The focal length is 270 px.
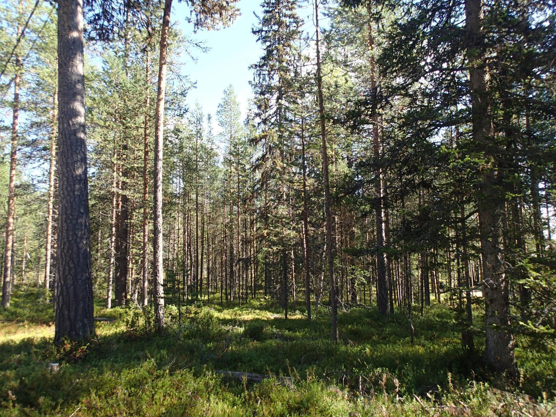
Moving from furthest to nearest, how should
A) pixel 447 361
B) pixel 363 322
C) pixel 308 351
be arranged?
pixel 363 322 → pixel 308 351 → pixel 447 361

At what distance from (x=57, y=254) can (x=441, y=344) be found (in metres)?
10.7

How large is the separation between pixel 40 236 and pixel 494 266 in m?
31.5

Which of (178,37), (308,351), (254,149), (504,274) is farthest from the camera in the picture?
(254,149)

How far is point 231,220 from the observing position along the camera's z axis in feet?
87.9

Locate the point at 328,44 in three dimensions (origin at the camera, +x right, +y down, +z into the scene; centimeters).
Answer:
(185, -596, 995)

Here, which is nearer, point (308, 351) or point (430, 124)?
point (430, 124)

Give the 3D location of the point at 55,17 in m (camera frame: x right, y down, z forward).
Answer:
(-10.25, -8.79, 12.59)

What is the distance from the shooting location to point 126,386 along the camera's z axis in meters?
4.46

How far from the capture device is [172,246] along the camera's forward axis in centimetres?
4019

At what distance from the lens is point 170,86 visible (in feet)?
46.8

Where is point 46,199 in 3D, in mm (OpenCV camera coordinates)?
(-14949, -594, 17672)

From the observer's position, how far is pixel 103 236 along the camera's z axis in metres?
20.0

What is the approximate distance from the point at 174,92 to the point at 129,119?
273 centimetres

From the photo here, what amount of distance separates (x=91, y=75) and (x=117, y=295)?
12658 mm

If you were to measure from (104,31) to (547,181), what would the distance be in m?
12.1

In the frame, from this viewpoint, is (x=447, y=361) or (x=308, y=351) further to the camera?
(x=308, y=351)

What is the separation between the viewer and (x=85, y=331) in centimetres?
564

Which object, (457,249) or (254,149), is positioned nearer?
(457,249)

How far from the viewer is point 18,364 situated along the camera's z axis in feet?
16.1

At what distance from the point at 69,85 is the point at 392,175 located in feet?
28.0

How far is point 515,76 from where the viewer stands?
6.05 metres

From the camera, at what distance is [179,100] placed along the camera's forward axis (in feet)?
46.2
